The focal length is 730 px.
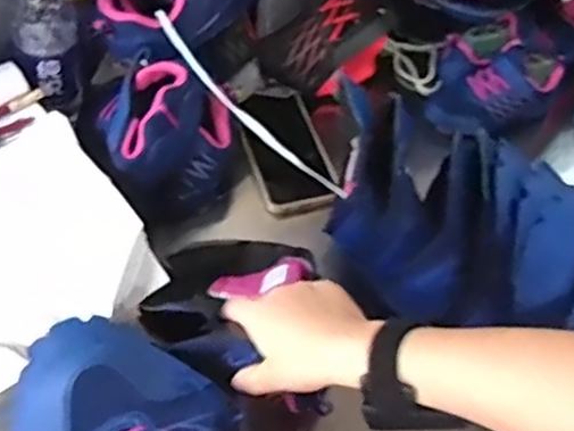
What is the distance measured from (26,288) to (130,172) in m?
0.158

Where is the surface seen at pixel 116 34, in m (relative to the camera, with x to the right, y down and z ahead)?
(-0.162, -0.170, 0.684)

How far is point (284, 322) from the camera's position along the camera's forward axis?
1.684 feet

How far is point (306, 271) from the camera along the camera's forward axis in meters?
0.663

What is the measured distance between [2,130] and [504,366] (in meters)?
0.475

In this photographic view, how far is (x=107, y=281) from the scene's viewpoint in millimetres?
588

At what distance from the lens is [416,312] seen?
2.057 ft

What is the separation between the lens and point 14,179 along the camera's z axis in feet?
2.058

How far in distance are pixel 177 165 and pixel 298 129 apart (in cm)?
18.4

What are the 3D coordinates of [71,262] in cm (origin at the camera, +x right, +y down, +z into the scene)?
(-17.9, 3.8, 58.7)

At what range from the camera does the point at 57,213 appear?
612mm

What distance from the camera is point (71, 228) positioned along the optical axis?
1.979 feet

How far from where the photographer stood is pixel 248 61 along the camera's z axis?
82.0 cm

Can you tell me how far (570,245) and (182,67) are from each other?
36.2cm

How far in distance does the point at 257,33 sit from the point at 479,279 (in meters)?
0.359

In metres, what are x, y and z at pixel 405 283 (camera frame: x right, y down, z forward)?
(0.094, 0.056, 0.615)

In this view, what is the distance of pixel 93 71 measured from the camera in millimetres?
795

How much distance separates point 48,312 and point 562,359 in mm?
367
